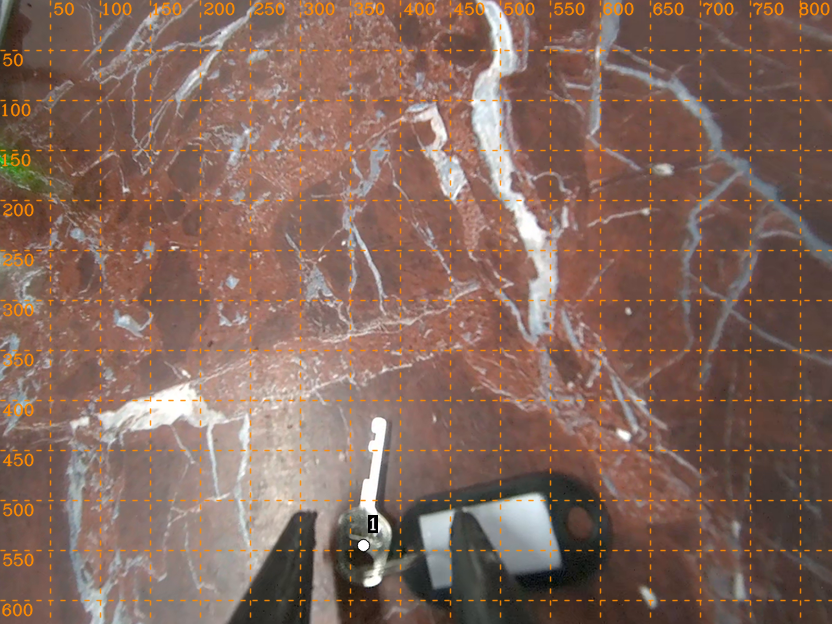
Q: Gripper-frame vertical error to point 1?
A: down: 0.4 inches
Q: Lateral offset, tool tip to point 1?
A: left: 0.1 inches
